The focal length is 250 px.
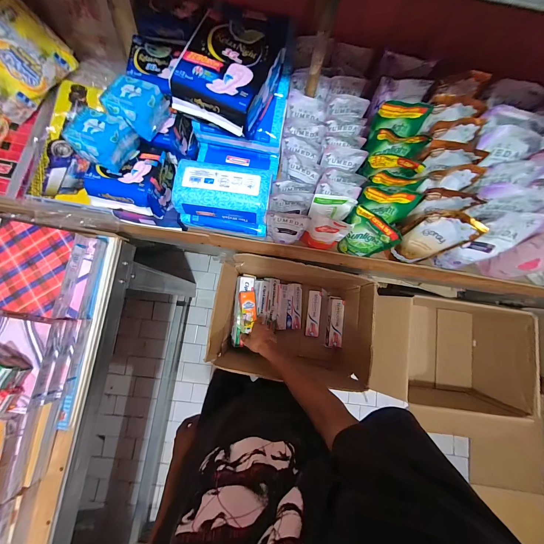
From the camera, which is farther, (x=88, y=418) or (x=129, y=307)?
(x=129, y=307)

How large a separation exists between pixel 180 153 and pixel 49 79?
363 mm

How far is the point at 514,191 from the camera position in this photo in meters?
0.469

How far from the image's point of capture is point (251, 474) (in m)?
0.320

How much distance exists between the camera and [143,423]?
4.219ft

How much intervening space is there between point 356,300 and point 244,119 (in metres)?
0.568

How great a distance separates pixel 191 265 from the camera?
1.357 metres

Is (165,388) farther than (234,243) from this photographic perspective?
Yes

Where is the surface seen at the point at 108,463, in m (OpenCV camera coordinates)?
(-0.814, 0.953, 1.234)

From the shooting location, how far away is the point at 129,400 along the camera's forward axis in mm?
1272

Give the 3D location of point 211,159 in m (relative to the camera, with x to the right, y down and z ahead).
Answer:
(-0.142, -0.263, 0.580)

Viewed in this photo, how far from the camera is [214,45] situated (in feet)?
1.453

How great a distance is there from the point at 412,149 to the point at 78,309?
0.790 m

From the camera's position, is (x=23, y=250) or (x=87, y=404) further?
(x=87, y=404)

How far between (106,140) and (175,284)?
679mm

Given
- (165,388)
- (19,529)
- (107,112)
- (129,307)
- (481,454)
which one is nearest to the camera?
(107,112)

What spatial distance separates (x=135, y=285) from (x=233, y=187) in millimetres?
438

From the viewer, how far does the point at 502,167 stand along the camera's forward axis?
19.09 inches

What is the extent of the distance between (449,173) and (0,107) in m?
0.944

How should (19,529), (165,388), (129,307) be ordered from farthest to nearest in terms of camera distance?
(129,307), (165,388), (19,529)

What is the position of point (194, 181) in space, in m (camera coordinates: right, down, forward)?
(-0.151, -0.177, 0.484)

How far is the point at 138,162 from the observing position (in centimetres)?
46.4

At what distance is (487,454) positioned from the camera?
1.437m
